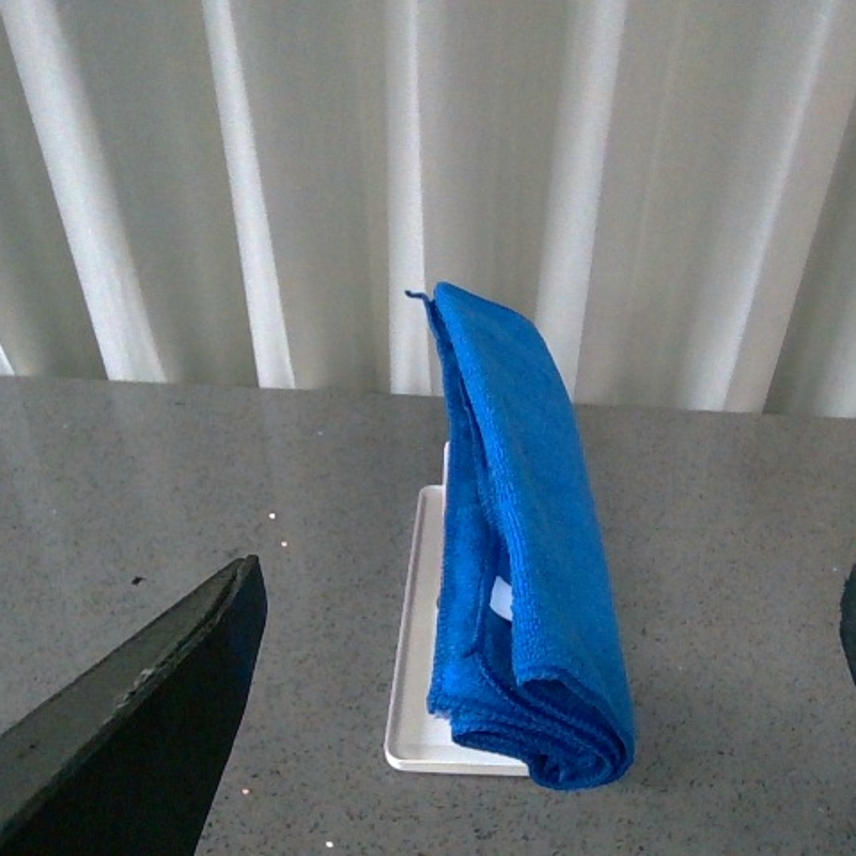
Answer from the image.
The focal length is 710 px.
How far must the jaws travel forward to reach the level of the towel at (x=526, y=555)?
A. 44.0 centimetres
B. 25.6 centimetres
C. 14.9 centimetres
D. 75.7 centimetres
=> C
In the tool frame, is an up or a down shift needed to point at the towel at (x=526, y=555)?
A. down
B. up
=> A
